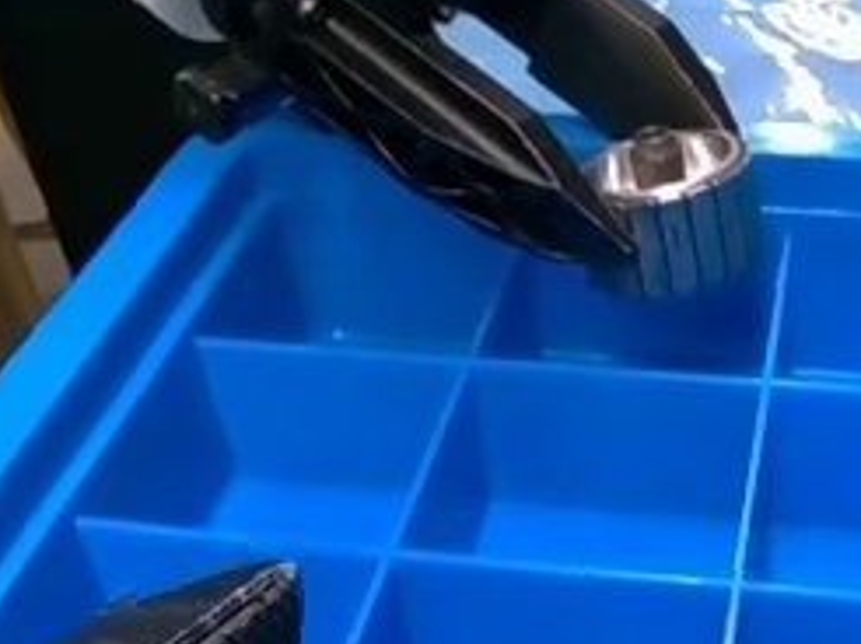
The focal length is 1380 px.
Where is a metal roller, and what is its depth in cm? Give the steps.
Pixel: (680, 187)
Edge pixels: (672, 131), (672, 295)
Apparent size = 295 - 131 = 164 px
Physical size: about 3.1 cm
Distance from the camera = focal length * physical size / apparent size = 1380 * 3.1 / 164 = 26.1 cm
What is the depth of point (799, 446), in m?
0.24
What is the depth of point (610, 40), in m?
0.27
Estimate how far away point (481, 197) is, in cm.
24.1
